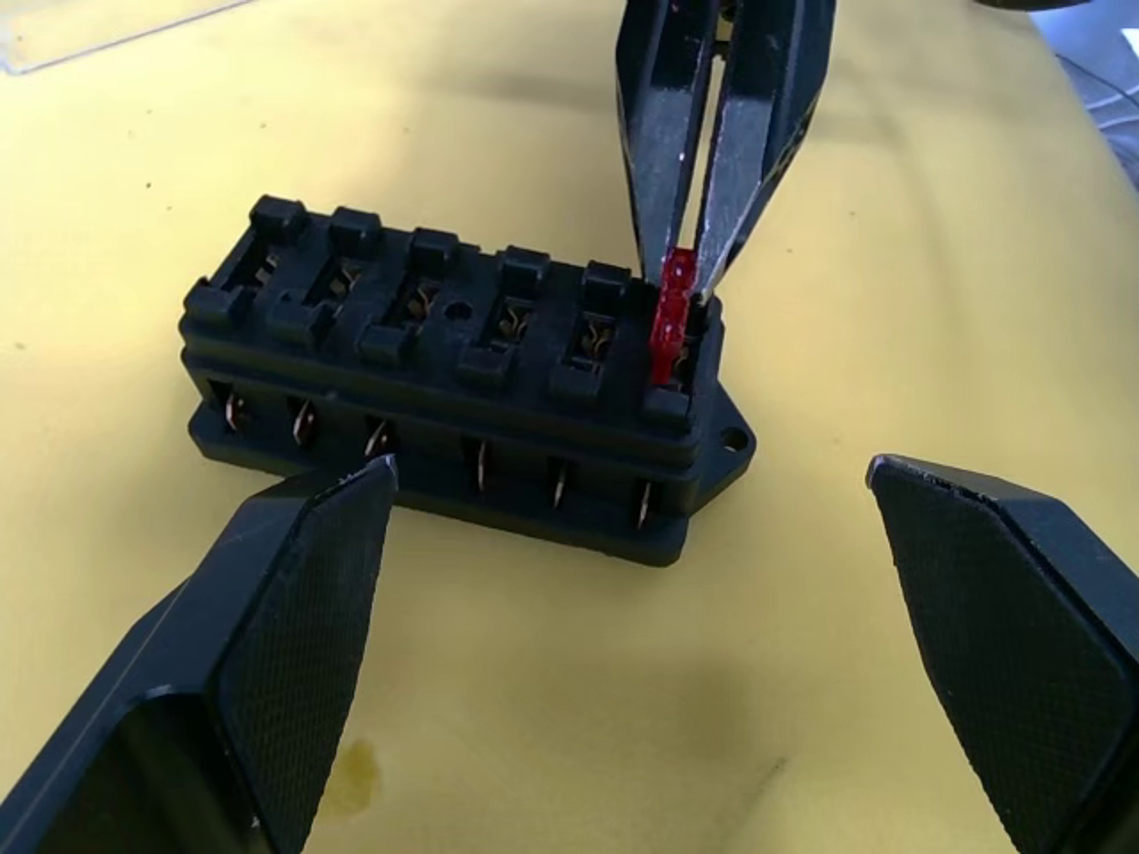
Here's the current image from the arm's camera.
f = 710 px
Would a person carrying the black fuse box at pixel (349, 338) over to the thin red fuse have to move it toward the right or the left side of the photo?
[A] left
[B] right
[B]

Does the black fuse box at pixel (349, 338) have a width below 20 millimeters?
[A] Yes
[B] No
[B]

